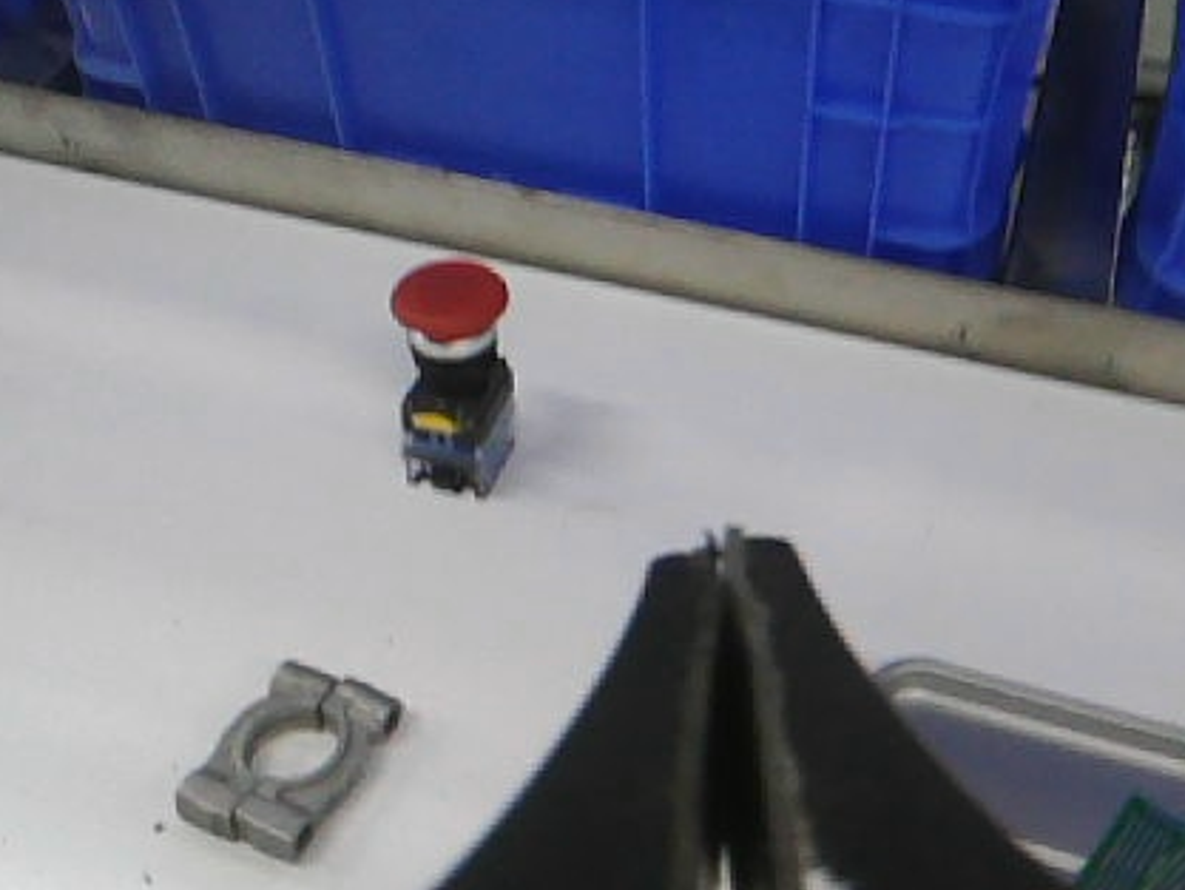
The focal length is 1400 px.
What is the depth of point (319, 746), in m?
0.405
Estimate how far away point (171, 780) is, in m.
0.398
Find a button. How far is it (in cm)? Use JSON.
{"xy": [450, 373], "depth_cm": 46.4}
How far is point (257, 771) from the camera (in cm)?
39.7
